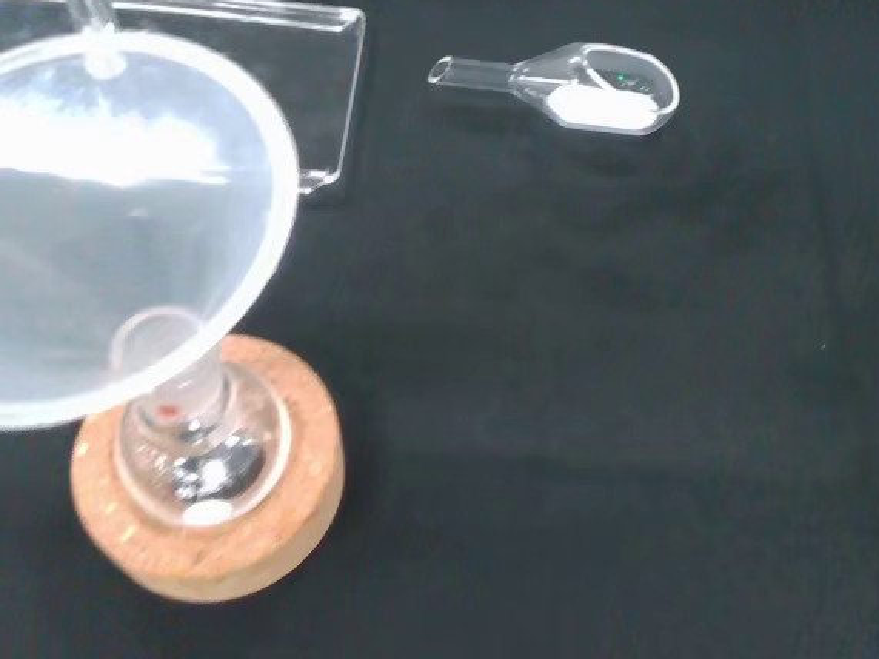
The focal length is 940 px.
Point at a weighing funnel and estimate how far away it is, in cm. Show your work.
Pixel: (579, 85)
Edges: (432, 67), (677, 97)
Size in the image = √((677 − 432)² + (97 − 67)²) = 247 px
Real size ≈ 11.0 cm
Distance = focal length × real size ÷ size in the image = 940 × 11.0 ÷ 247 = 41.9 cm
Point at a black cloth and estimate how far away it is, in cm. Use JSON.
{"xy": [693, 382], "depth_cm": 35.2}
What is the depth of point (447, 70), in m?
0.423
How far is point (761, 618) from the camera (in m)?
0.316
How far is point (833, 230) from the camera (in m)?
0.390
